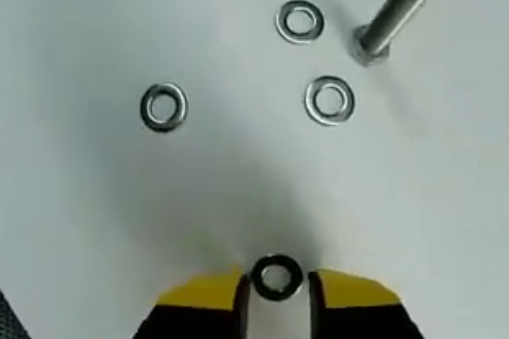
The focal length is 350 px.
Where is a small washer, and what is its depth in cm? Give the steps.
Position in the image: (161, 90)
Opposite edges: (164, 82), (164, 131)
Size in the image = 131 - 82 = 49 px
Actual size: about 1.9 cm
Distance = focal length * actual size / size in the image = 350 * 1.9 / 49 = 13.6 cm
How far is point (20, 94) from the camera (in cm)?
13.4
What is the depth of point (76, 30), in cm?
13.7
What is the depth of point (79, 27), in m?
0.138
